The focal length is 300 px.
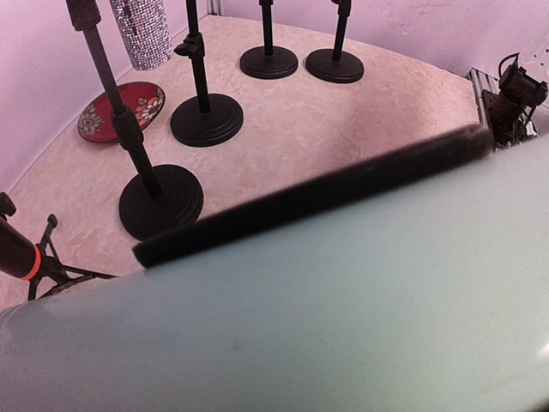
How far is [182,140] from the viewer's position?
41.6 cm

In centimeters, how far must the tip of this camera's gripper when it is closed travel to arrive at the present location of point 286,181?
30.2

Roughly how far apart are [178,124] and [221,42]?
0.996 feet

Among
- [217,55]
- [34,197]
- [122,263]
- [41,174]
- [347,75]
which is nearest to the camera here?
[122,263]

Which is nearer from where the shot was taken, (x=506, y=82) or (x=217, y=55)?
(x=506, y=82)

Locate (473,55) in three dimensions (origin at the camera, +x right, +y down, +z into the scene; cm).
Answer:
(49.8, -37.9, 58.2)

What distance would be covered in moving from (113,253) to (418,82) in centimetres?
61.3

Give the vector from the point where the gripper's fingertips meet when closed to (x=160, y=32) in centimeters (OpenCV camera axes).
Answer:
(-8.7, -18.1, 9.6)

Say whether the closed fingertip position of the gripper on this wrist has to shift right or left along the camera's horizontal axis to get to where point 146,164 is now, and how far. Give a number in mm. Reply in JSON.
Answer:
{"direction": "left", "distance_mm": 137}

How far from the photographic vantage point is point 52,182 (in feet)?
1.246

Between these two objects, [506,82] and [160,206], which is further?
[506,82]

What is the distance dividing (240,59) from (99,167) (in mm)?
327

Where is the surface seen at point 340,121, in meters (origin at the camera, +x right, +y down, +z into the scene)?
(0.102, -0.132, 0.454)

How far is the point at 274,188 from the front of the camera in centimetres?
37.7

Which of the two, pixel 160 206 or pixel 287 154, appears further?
pixel 287 154

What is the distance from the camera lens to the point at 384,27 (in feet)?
2.096

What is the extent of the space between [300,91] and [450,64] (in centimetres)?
46.0

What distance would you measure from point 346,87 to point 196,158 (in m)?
0.298

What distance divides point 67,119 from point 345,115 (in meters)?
0.511

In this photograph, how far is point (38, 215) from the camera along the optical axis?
34.6 centimetres

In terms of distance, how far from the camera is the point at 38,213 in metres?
0.349

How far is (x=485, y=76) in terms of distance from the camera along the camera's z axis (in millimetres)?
600

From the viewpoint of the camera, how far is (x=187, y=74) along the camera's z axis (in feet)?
1.731

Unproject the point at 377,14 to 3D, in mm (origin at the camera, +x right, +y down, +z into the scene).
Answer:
(253, -478, 622)

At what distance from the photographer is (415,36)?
0.621 m

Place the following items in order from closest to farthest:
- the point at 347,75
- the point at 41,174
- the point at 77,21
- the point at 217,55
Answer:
the point at 77,21
the point at 41,174
the point at 347,75
the point at 217,55
